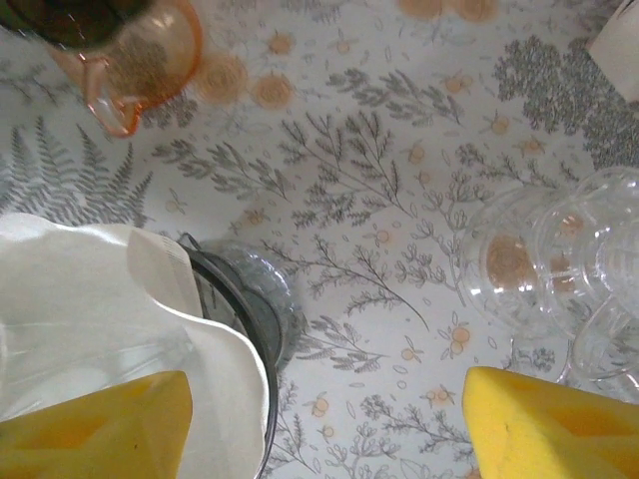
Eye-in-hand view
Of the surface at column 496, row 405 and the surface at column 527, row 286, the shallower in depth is the surface at column 496, row 405.
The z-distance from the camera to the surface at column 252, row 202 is 29.4 centimeters.
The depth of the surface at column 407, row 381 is 28.9 centimeters.
